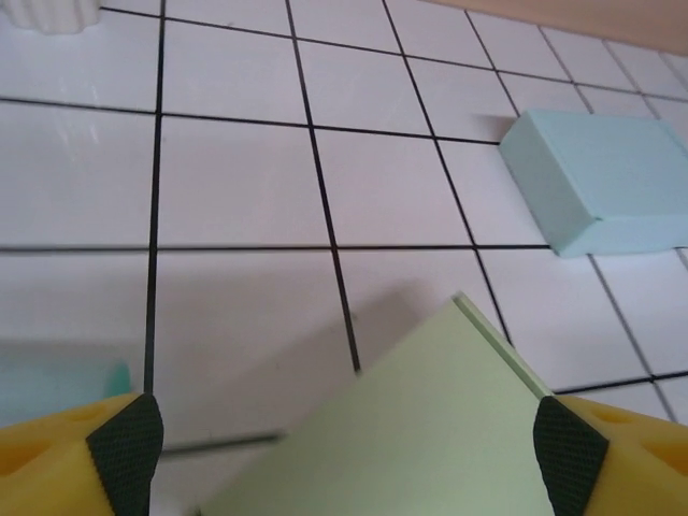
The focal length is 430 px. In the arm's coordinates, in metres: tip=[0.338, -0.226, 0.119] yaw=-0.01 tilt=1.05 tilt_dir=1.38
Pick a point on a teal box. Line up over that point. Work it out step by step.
Teal box: pixel (600, 180)
Where the gripper would land: (281, 461)
Gap right in the image ≈ 0.206 m
Gap up in the image ≈ 0.183 m
Image right, in the arm's axes = (cos(yaw), sin(yaw)) = (cos(-0.01), sin(-0.01)) = (1.000, -0.010)
Image up, in the arm's axes = (-sin(yaw), cos(yaw)) = (0.010, 1.000)
Move = gap right × image right + gap up × image up = 0.206 × (1.000, -0.010) + 0.183 × (0.010, 1.000) = (0.208, 0.181) m
Goal = tip + move = (0.338, -0.226) + (0.208, 0.181) = (0.546, -0.045) m
Distance to move = √(0.208² + 0.181²) = 0.276 m
Lined up before moving (within 0.02 m)? 0.276 ≥ 0.02, so no
